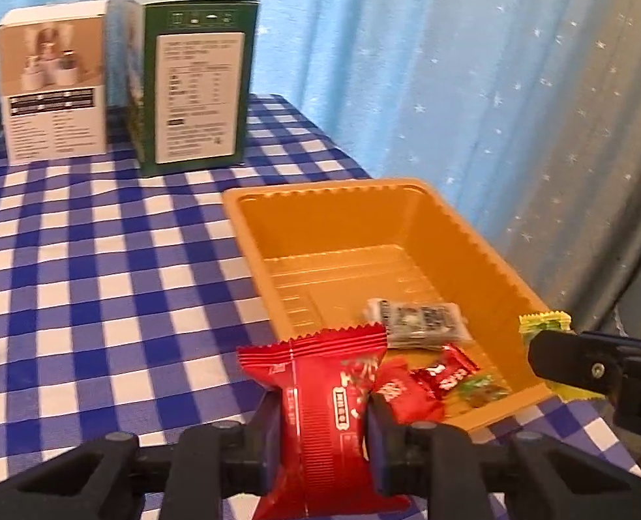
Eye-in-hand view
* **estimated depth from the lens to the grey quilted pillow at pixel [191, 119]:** Not visible
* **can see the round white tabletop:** 0
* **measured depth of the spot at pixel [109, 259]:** 0.417m
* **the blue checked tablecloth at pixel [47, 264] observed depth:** 0.396m
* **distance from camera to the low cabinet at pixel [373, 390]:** Not in view
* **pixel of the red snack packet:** [325, 427]
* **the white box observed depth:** 0.490m
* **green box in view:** 1
